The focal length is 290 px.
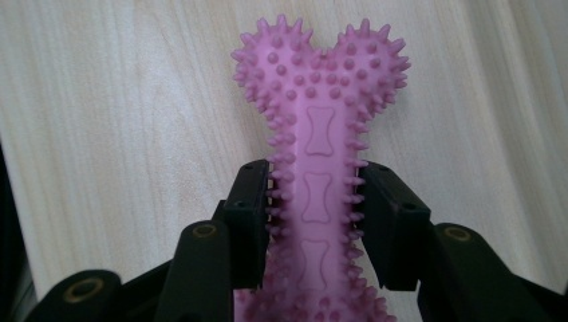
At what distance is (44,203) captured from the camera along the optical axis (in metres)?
0.120

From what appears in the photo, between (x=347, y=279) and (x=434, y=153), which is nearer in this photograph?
(x=347, y=279)

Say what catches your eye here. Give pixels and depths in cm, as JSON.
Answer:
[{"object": "pink bone toy", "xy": [320, 167], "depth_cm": 7.6}]

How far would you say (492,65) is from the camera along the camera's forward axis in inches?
4.79

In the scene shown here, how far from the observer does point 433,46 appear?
0.122 meters

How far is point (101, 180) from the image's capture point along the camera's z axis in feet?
0.395

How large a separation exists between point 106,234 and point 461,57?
16.6 centimetres

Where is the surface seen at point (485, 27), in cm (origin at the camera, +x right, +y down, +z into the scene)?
(8.5, -5.6, 12.2)

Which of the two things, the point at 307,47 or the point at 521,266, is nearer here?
the point at 307,47

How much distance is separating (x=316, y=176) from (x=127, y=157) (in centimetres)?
8.6

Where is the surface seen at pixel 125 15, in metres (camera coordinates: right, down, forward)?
(-0.067, -0.061, 0.122)

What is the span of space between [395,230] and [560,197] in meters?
0.104

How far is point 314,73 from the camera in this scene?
77 millimetres

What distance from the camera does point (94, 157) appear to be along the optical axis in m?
0.121

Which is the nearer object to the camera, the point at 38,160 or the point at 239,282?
the point at 239,282

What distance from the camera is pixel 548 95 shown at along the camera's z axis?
0.398ft

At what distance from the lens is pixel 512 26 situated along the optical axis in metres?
0.122
